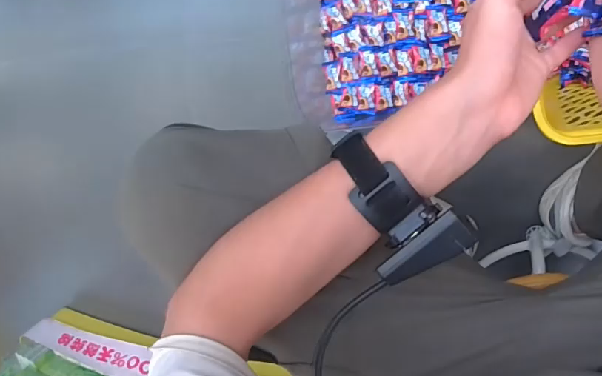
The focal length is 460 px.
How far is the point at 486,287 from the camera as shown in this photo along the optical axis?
1.340 feet

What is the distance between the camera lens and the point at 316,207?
279mm

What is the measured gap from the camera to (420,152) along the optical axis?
269mm

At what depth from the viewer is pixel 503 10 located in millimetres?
250

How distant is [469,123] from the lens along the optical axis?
26.3 centimetres

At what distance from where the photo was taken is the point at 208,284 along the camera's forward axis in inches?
11.31

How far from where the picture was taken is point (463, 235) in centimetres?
28.8

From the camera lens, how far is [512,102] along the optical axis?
26.8 cm

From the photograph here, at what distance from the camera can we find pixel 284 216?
0.28 m
